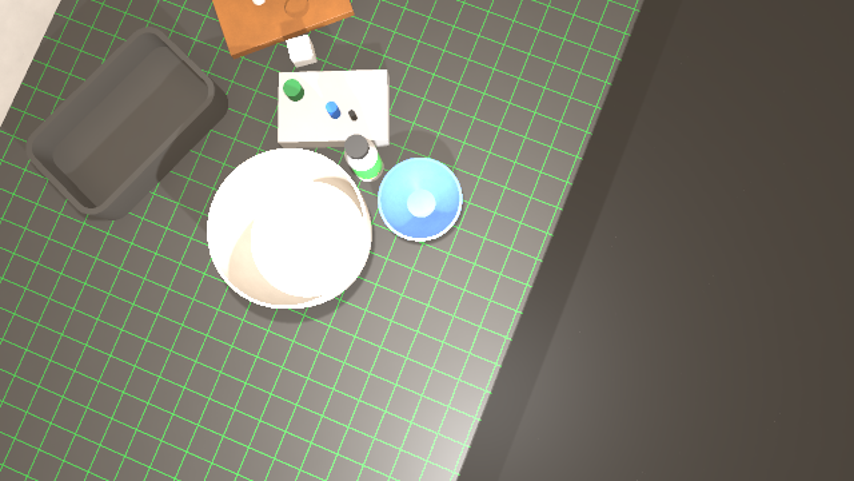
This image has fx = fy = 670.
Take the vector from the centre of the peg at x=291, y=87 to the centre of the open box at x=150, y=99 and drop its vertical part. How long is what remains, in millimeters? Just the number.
242
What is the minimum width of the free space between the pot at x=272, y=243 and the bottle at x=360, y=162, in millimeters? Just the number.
13
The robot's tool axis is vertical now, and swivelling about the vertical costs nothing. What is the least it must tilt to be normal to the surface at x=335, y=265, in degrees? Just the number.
0
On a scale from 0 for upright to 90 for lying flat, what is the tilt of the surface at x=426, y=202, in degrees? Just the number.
90
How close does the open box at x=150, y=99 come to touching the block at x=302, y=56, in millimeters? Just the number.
110
